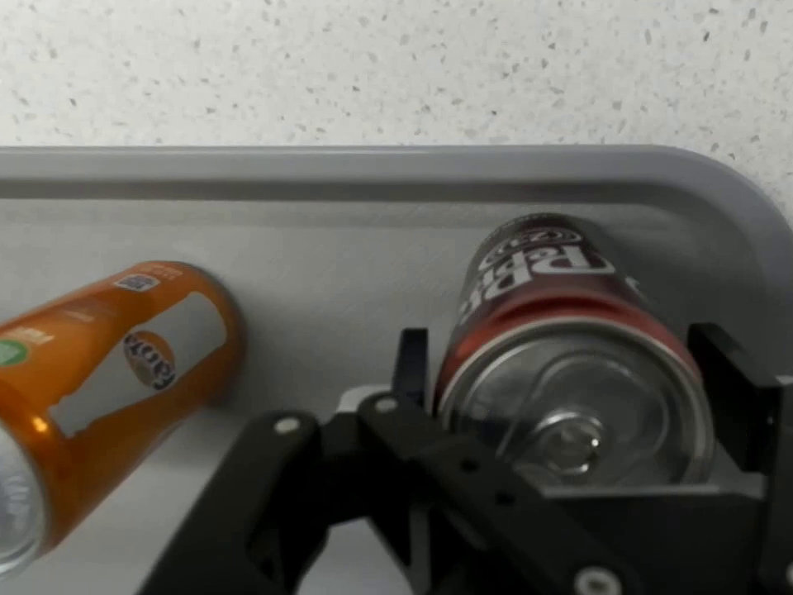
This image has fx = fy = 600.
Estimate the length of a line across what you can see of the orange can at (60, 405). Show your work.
Physical size ≈ 5.5 cm
Endpoints: (22, 315), (100, 500)
Apparent size = √((100 − 22)² + (500 − 315)²) = 201 px
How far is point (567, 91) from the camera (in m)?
0.198
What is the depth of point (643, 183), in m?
0.190
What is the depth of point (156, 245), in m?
0.228
